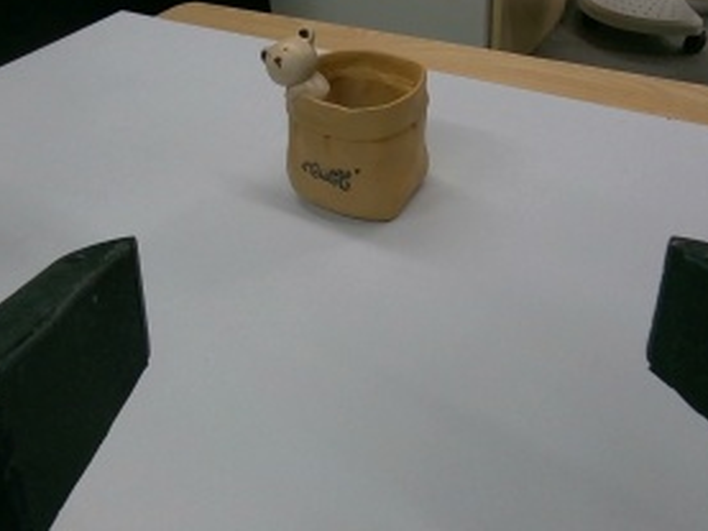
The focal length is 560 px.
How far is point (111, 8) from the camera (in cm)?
127.5
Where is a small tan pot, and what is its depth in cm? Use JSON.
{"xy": [356, 134], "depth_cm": 28.5}
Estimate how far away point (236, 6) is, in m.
1.572
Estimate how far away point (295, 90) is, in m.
0.292
